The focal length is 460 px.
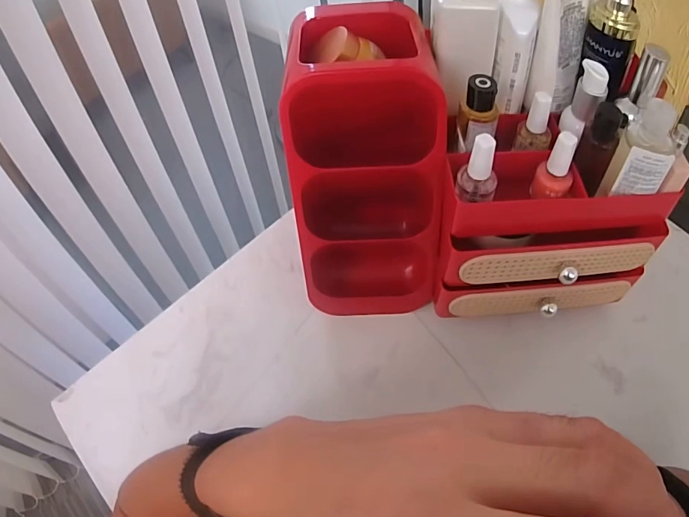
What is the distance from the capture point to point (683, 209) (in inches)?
26.43

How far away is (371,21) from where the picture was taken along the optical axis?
0.345m

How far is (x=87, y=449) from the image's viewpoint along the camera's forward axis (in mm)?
399

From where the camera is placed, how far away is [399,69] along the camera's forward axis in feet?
1.003

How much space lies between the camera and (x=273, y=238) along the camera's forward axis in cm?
52.6

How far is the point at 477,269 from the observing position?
1.221 feet

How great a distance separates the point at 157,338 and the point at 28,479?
102.7 centimetres

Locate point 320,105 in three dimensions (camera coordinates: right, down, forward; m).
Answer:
(-0.017, -0.112, 0.326)

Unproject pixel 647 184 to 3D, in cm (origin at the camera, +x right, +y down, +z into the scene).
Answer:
(24.9, -5.2, 31.2)

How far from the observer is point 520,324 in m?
0.462

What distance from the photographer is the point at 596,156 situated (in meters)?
0.325

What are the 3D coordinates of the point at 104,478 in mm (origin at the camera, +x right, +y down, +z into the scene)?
(-232, 231, 381)

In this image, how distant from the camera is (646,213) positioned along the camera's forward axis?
35.1 centimetres
